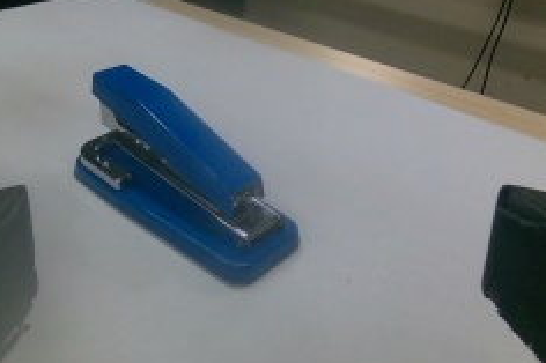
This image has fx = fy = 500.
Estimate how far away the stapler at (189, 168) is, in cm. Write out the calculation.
Actual size ≈ 5.8 cm
Endpoints: (146, 227), (215, 135)
Size in pixels = √((215 − 146)² + (227 − 135)²) = 115 px
Distance = focal length × actual size / size in pixels = 500 × 5.8 / 115 = 25.2 cm
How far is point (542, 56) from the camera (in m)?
1.281
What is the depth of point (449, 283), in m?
0.233
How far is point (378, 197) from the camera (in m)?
0.288
